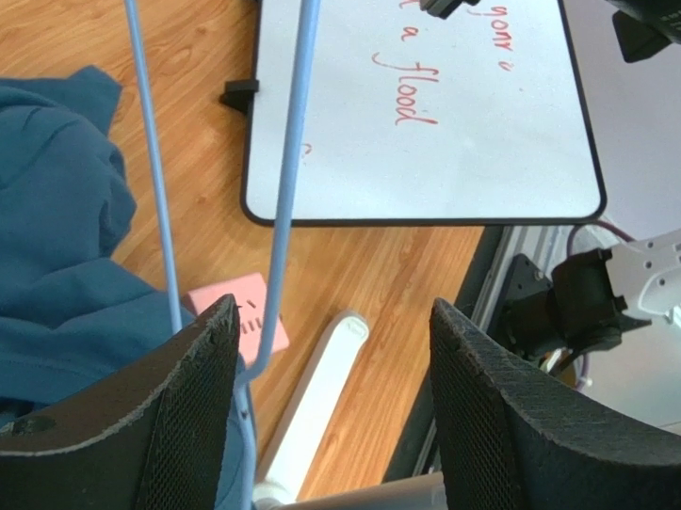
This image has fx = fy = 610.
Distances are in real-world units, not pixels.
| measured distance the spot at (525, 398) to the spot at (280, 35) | 0.540 meters. |
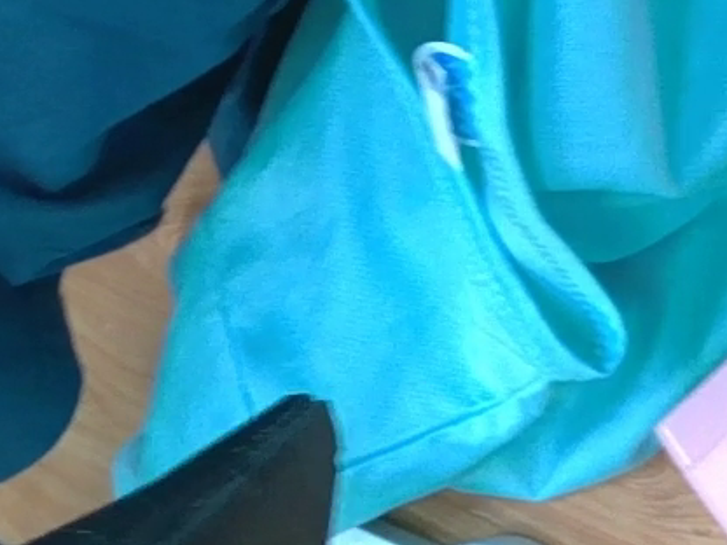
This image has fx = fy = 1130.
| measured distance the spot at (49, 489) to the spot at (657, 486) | 0.317 meters. |
